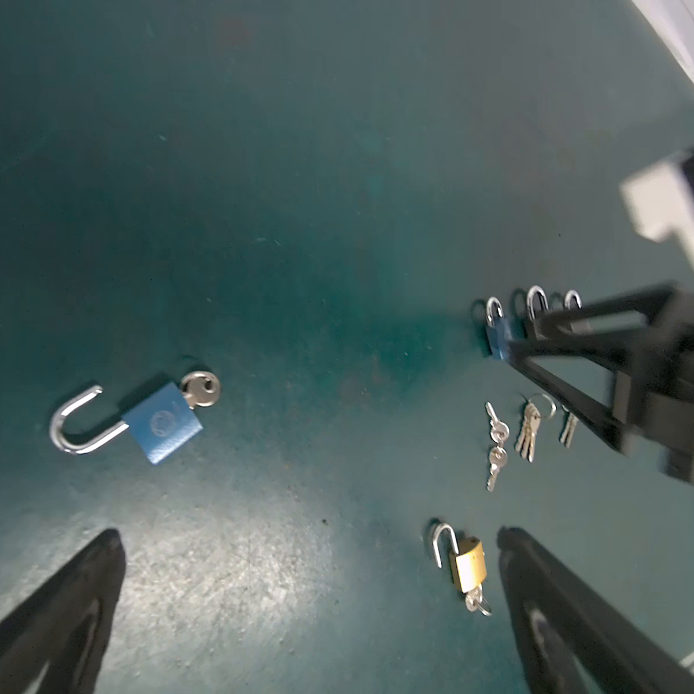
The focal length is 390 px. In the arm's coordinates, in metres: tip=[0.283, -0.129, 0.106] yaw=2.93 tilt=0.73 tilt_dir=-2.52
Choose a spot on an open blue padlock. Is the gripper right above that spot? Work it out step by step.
Open blue padlock: at (158, 423)
Where the gripper would land: (193, 462)
Error right in the picture ~ -0.018 m
Error up in the picture ~ 0.020 m
Picture right, in the arm's axes = (cos(yaw), sin(yaw)) = (cos(2.93), sin(2.93)) = (-0.978, 0.210)
Picture up, in the arm's axes = (-sin(yaw), cos(yaw)) = (-0.210, -0.978)
Move = error right * picture right + error up * picture up = -0.018 * (-0.978, 0.210) + 0.020 * (-0.210, -0.978) = (0.013, -0.023) m
New position = tip + move = (0.283, -0.129) + (0.013, -0.023) = (0.296, -0.152) m
Distance to move = sqrt(0.013**2 + (-0.023)**2) = 0.026 m
Lined up (within 0.02 m)? 0.026 >= 0.02, so no
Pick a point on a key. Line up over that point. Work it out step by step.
Key: at (202, 388)
Where the gripper would land: (193, 462)
Error right in the picture ~ 0.002 m
Error up in the picture ~ 0.031 m
Picture right, in the arm's axes = (cos(yaw), sin(yaw)) = (cos(2.93), sin(2.93)) = (-0.978, 0.210)
Picture up, in the arm's axes = (-sin(yaw), cos(yaw)) = (-0.210, -0.978)
Move = error right * picture right + error up * picture up = 0.002 * (-0.978, 0.210) + 0.031 * (-0.210, -0.978) = (-0.008, -0.030) m
New position = tip + move = (0.283, -0.129) + (-0.008, -0.030) = (0.275, -0.159) m
Distance to move = sqrt((-0.008)**2 + (-0.030)**2) = 0.031 m
Lined up before the move (within 0.02 m)? 0.031 >= 0.02, so no
